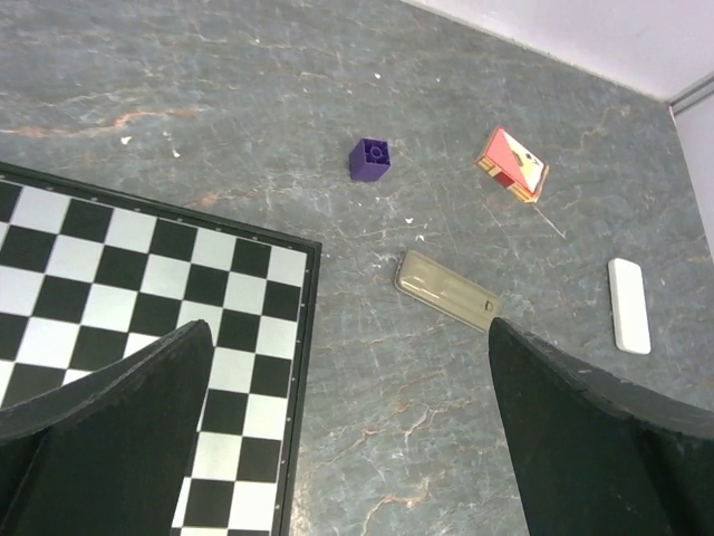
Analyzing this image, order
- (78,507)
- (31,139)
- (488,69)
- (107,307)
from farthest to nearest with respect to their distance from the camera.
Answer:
(488,69)
(31,139)
(107,307)
(78,507)

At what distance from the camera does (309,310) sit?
1.537 ft

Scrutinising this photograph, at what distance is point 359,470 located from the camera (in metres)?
0.461

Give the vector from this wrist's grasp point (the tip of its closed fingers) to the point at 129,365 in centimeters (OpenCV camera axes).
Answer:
(-4.7, 0.2, -4.4)

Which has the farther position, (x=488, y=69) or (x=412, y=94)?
(x=488, y=69)

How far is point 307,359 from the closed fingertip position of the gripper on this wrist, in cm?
31.3

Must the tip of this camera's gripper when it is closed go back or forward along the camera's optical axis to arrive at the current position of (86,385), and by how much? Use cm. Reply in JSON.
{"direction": "back", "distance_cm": 5.5}

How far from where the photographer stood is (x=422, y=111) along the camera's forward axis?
2.102 feet

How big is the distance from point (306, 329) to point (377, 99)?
323 mm

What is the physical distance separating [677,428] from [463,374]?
490 mm

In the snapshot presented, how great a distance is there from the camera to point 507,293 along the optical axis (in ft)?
1.986

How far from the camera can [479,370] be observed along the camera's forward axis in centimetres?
55.3

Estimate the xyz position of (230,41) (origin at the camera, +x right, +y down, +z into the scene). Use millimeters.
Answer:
(-145, -259, 549)

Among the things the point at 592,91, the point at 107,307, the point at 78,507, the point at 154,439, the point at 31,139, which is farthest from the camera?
the point at 592,91

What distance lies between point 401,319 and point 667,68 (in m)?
0.743

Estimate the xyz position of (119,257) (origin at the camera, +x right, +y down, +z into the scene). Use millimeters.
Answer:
(-203, -9, 411)

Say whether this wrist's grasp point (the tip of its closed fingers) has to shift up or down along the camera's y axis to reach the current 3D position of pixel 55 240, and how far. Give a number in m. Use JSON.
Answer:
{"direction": "up", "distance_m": 0.042}

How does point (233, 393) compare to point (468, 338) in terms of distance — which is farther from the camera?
point (468, 338)

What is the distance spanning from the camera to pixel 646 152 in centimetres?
83.6

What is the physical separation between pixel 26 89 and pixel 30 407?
0.476 meters

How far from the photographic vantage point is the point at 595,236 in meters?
0.709

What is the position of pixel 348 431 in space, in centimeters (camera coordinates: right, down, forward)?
(-0.8, 15.9, 46.8)

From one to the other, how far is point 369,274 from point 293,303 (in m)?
0.104

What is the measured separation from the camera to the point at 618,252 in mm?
720

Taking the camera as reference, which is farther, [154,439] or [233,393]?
[233,393]

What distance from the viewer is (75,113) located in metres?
0.453

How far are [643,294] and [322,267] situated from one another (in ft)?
1.665
